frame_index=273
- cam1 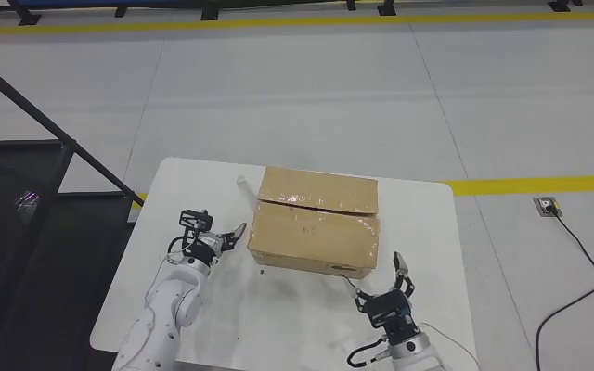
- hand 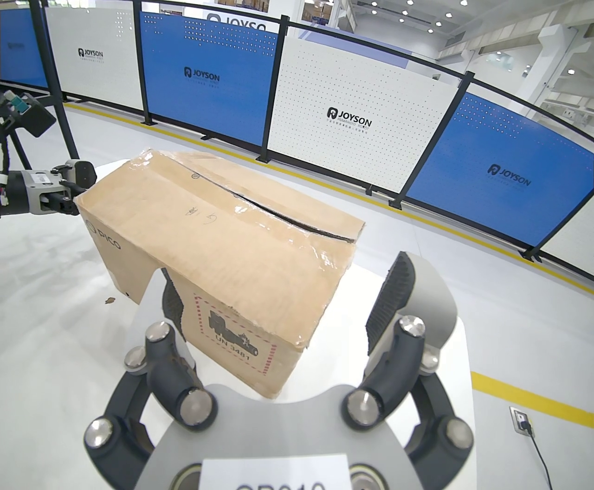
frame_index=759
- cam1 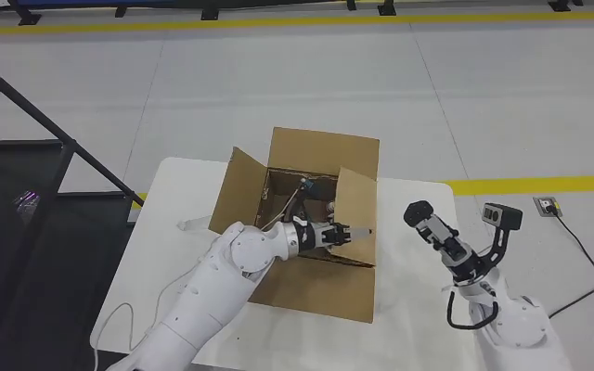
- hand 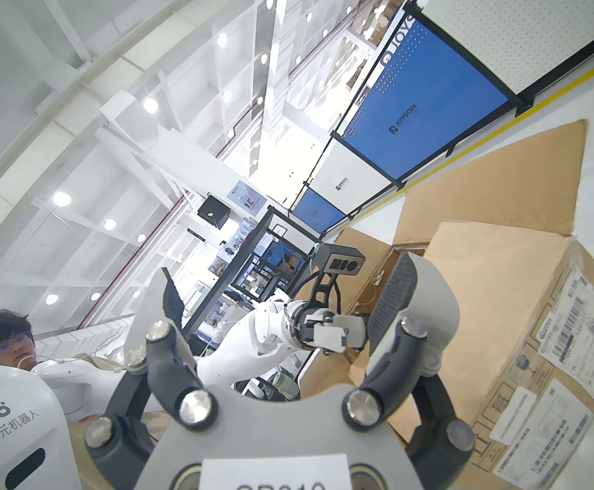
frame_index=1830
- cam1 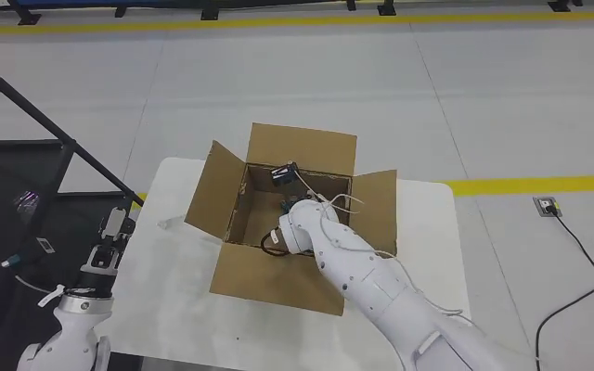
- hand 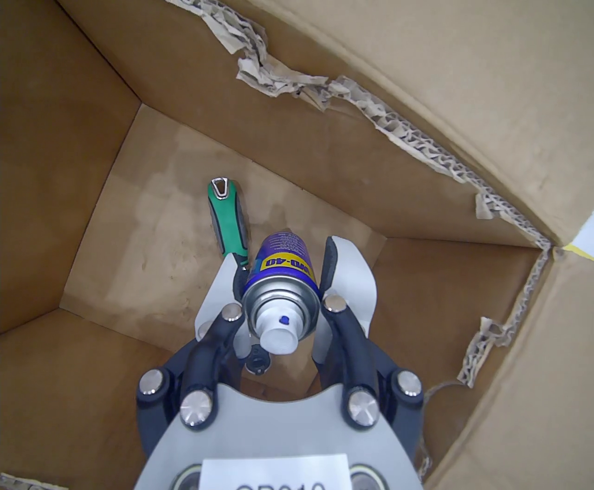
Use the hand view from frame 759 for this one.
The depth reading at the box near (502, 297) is 0.20 m.
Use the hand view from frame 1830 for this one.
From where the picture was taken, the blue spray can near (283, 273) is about 0.09 m away.
